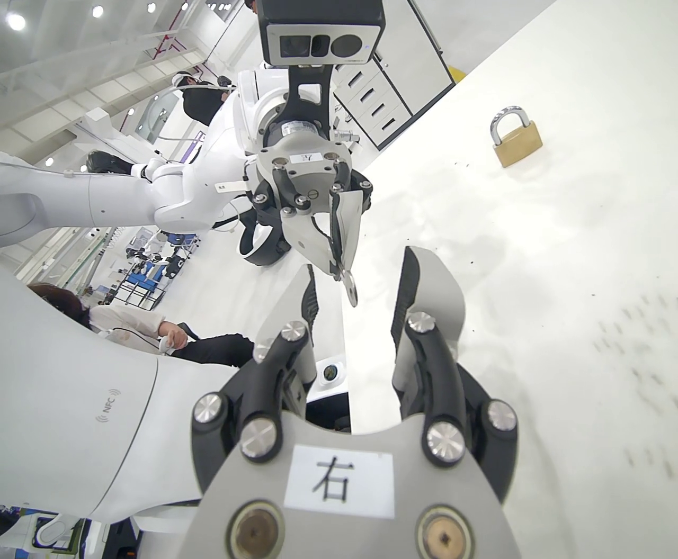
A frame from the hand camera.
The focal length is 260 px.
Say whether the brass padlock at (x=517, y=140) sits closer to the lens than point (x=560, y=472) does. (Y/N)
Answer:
N
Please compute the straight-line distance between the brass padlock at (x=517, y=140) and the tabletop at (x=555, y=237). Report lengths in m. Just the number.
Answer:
0.13
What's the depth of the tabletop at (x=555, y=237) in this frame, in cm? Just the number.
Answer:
21
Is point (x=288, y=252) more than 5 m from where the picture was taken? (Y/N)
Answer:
N
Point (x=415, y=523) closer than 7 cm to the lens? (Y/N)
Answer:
Y
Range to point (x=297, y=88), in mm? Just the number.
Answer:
201
